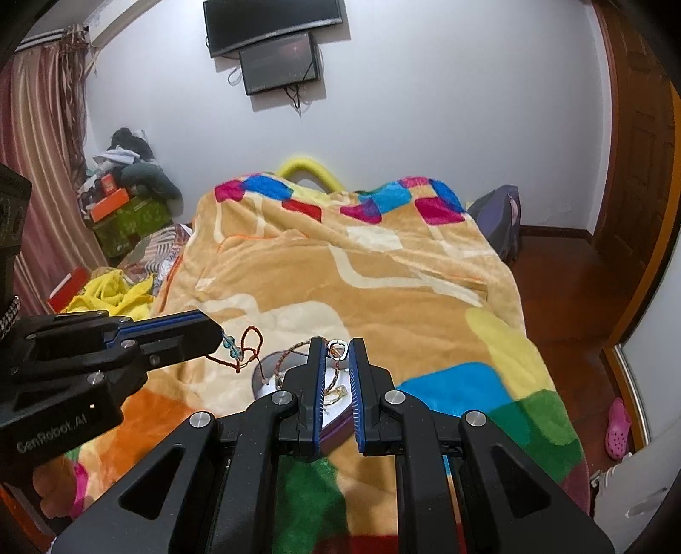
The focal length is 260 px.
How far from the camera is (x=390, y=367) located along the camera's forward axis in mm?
233

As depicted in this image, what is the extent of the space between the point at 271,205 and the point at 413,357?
510 mm

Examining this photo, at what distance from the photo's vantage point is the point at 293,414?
2.94 inches

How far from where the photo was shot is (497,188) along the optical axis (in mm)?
1156

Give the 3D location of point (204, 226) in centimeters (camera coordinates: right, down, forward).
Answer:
(-34.0, -15.0, 63.7)

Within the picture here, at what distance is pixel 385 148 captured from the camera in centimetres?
126.3

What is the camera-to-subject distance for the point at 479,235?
0.542 metres

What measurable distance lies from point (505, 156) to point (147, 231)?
2.248m

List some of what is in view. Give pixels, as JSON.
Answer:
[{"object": "dark stone", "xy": [337, 349]}]

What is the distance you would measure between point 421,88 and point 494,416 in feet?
4.671

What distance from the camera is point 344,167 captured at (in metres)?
1.360

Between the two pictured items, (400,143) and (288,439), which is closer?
(288,439)

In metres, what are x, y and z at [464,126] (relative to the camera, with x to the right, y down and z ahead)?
(0.715, -0.832, 1.098)

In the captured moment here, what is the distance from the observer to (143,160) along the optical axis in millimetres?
1281

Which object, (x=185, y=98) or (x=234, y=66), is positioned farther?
(x=185, y=98)

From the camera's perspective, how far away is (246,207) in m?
0.615

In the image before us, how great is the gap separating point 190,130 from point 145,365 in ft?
5.697

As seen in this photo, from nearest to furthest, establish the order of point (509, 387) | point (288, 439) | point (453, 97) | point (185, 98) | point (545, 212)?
1. point (288, 439)
2. point (509, 387)
3. point (453, 97)
4. point (185, 98)
5. point (545, 212)
